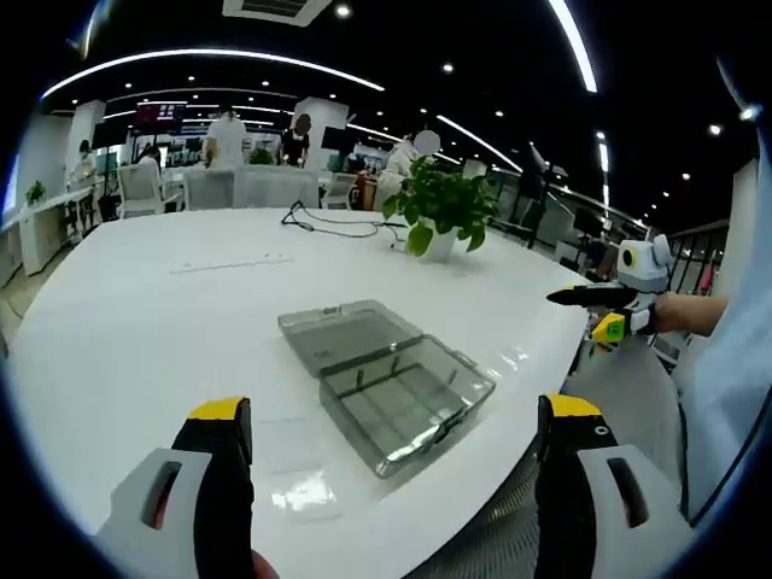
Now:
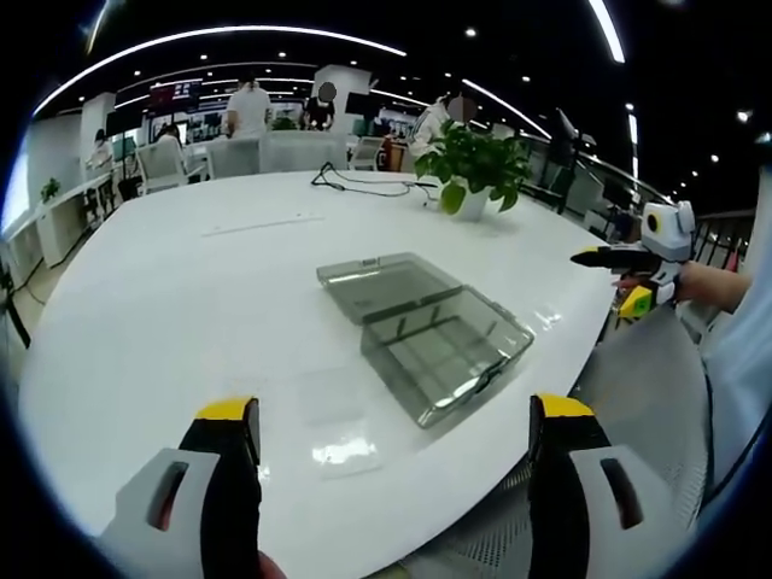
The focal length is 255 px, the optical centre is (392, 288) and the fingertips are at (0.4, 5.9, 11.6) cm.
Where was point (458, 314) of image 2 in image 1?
[420, 362]
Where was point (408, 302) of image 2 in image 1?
[367, 353]
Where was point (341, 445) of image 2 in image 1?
[301, 493]
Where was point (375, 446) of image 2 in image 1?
[334, 495]
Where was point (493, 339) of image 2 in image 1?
[455, 387]
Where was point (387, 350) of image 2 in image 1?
[342, 404]
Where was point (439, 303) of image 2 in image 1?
[400, 353]
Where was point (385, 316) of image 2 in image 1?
[343, 368]
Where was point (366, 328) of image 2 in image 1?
[323, 381]
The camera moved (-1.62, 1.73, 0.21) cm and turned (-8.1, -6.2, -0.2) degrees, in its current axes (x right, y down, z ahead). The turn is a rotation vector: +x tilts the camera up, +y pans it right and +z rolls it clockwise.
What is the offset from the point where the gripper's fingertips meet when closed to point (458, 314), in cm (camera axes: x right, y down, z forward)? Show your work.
Match in image 1: (420, 362)
Lens distortion: too large to triangulate
Depth ≈ 33.3 cm
Right of the camera ≈ 9.0 cm
Down from the camera ≈ 3.5 cm
From the fingertips = (right, down, depth) - fingertips = (9.0, 3.5, 33.3) - (0.4, 5.9, 11.6) = (8.6, -2.4, 21.7) cm
Would closing now pinch that exact spot? no
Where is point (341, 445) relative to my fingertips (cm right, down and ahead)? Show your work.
Match in image 1: (301, 493)
Lens distortion: too large to triangulate
Depth ≈ 17.3 cm
Right of the camera ≈ -4.1 cm
Down from the camera ≈ 12.6 cm
From the fingertips = (right, down, depth) - fingertips = (-4.1, 12.6, 17.3) - (0.4, 5.9, 11.6) = (-4.5, 6.7, 5.7) cm
Would closing now pinch that exact spot? no
